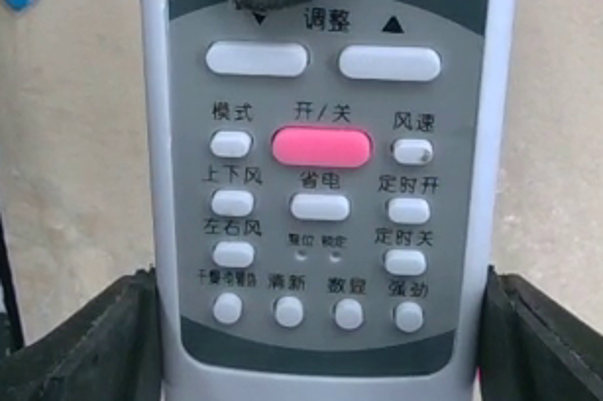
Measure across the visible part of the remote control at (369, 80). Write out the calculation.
True size ≈ 4.7 cm
Edge pixels: (146, 80), (505, 80)
Size in the image = 505 − 146 = 359 px
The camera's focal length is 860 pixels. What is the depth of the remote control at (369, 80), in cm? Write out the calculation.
Depth = focal length × true size / size in the image = 860 × 4.7 / 359 = 11.3 cm
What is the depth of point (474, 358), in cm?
11.0
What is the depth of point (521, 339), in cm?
9.8
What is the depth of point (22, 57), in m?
0.293
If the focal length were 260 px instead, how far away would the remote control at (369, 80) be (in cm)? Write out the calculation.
Depth = focal length × true size / size in the image = 260 × 4.7 / 359 = 3.4 cm
